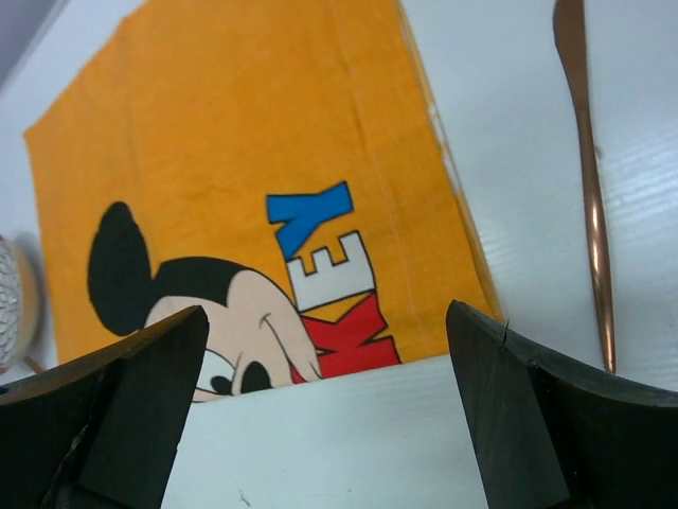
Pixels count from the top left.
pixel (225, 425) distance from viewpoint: 14.7 inches.
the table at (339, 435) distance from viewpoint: 12.1 inches.
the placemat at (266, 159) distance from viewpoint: 13.4 inches.
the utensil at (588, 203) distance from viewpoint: 8.6 inches.
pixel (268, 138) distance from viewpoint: 13.4 inches.
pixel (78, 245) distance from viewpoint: 20.2 inches.
